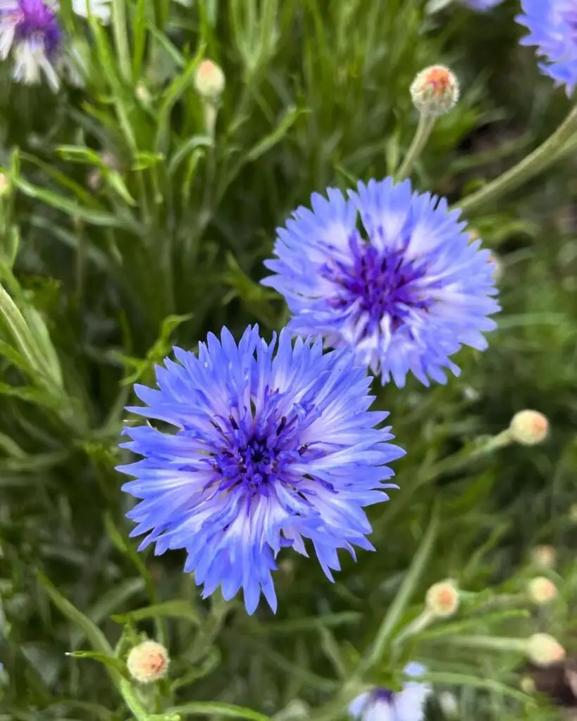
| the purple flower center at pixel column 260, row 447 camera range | 19 cm |
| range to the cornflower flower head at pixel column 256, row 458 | 18 cm |
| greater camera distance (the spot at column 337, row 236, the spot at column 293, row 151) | the spot at column 293, row 151 |
